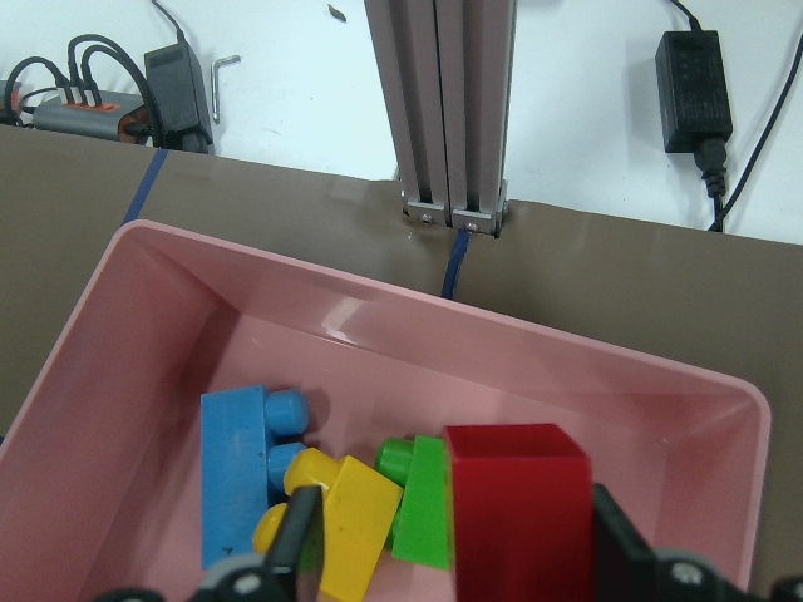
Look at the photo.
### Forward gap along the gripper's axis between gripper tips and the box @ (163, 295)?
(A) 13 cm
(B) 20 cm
(B)

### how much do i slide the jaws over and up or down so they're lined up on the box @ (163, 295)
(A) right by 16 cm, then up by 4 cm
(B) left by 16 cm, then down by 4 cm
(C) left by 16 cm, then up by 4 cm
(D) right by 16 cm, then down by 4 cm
(C)

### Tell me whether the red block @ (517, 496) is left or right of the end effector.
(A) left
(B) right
(B)

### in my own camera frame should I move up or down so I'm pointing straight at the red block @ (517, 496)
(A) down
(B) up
(B)

